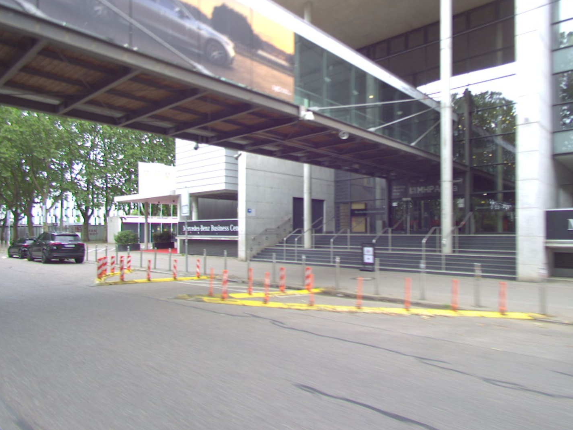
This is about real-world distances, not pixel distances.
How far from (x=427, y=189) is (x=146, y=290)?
1778 cm

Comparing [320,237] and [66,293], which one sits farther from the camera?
[320,237]

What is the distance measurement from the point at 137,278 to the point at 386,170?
13.4 m

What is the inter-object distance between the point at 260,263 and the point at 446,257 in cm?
966

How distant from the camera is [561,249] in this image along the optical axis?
14.3 metres

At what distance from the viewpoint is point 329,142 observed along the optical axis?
51.8ft

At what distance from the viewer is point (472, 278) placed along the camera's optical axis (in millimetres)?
14134

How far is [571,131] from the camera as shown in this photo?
13.9m

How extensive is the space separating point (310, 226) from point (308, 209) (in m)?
0.88

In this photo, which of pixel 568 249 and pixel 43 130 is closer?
pixel 568 249

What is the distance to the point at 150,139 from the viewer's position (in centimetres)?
5574

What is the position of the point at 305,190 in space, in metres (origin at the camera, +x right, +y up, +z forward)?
(1.05, 1.28, 21.67)

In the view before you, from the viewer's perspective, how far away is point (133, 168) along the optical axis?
176 feet

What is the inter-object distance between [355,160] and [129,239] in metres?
24.5

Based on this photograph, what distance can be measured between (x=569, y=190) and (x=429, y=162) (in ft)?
20.7

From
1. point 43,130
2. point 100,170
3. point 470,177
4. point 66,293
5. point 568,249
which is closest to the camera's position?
point 66,293

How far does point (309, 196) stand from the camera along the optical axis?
70.9ft

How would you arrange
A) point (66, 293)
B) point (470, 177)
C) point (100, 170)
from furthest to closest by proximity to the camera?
point (100, 170) → point (470, 177) → point (66, 293)

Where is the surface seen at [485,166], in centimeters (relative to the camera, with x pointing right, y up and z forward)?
(1090, 257, 2172)

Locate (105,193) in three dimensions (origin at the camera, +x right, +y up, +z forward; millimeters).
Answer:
(-25451, 2878, 58119)

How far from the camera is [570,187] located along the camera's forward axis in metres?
17.9

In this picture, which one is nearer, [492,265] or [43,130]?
[492,265]

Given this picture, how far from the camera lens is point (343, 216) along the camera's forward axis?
91.4 ft
